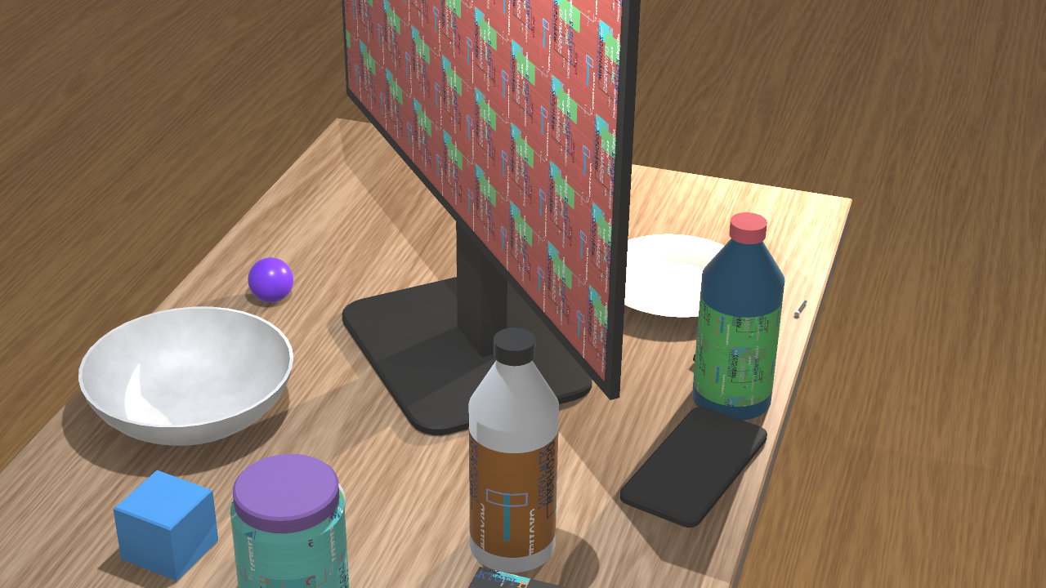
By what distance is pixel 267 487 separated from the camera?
1161mm

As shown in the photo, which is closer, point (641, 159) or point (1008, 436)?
point (1008, 436)

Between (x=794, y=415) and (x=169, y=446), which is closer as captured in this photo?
(x=169, y=446)

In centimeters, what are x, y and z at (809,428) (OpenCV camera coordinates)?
(51.6, 24.2, 295.9)

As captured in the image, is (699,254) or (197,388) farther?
(699,254)

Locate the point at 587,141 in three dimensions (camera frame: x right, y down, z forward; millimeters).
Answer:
(45, -106, 1139)

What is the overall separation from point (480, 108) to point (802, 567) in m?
1.534

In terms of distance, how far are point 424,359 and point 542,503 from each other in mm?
284

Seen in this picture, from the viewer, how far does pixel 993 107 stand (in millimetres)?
4092

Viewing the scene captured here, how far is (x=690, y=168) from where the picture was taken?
3.798 metres

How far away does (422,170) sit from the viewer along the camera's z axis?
1.473 m

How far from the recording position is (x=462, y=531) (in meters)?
1.284

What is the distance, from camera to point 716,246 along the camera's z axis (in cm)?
162.9

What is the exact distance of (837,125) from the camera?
399.7cm

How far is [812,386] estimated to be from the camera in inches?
120.80

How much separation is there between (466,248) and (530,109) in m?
0.252

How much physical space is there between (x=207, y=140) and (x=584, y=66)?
9.495 ft
